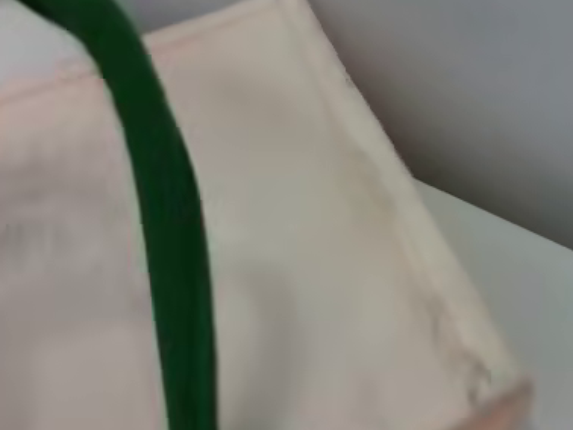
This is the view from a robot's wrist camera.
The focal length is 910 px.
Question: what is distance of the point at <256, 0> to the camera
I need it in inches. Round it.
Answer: 16

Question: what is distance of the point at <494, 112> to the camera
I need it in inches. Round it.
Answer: 14

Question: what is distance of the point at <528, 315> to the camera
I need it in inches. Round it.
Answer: 13

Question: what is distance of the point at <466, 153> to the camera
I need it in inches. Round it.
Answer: 16

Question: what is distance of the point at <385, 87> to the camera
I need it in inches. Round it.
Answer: 16

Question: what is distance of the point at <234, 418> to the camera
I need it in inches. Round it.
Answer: 12

